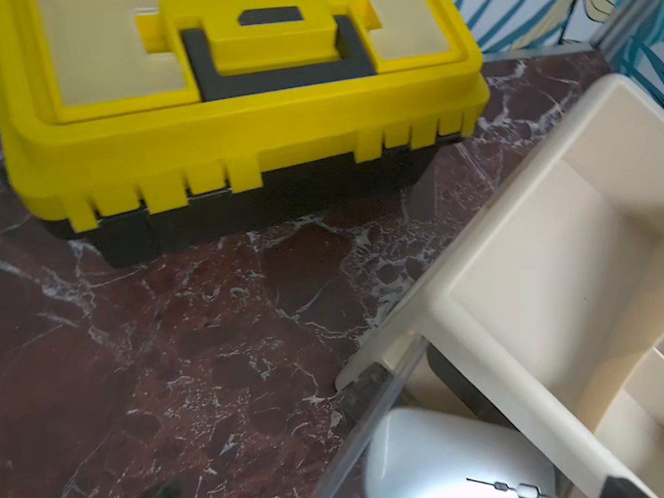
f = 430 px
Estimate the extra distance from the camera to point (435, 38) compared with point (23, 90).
83 millimetres
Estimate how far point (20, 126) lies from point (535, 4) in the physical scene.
644 millimetres
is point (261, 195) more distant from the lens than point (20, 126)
yes
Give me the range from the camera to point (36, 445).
363 millimetres
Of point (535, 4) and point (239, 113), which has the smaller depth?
point (239, 113)
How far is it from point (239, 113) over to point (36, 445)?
286 millimetres
